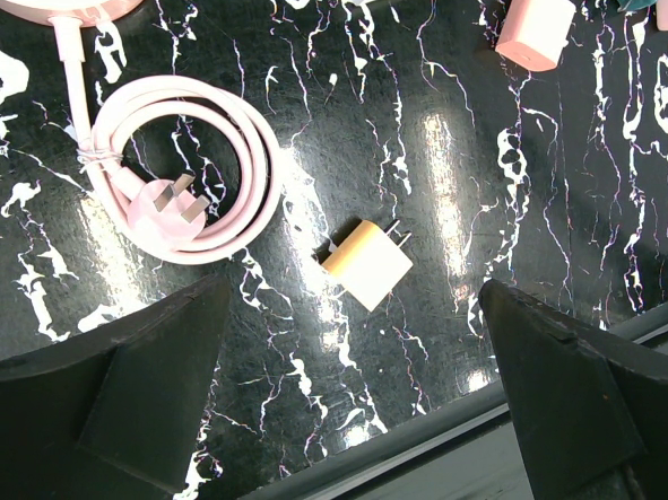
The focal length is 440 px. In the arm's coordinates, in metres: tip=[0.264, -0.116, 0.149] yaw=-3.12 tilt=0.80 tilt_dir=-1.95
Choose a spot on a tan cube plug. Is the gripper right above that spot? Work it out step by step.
Tan cube plug: at (367, 263)
Spot straight below the gripper: (276, 233)
Offset right in the picture ≈ 0.052 m
Offset up in the picture ≈ -0.017 m
Picture right, in the arm's axes = (cos(yaw), sin(yaw)) = (cos(-3.12), sin(-3.12)) = (-1.000, -0.022)
Picture up, in the arm's axes = (-sin(yaw), cos(yaw)) = (0.022, -1.000)
Move = offset right × picture right + offset up × picture up = 0.052 × (-1.000, -0.022) + (-0.017) × (0.022, -1.000) = (-0.052, 0.016) m
New position = tip + move = (0.264, -0.116) + (-0.052, 0.016) = (0.212, -0.100) m
Distance to move = √((-0.052)² + 0.016²) = 0.054 m
Lined up (within 0.02 m)? 0.054 ≥ 0.02, so no
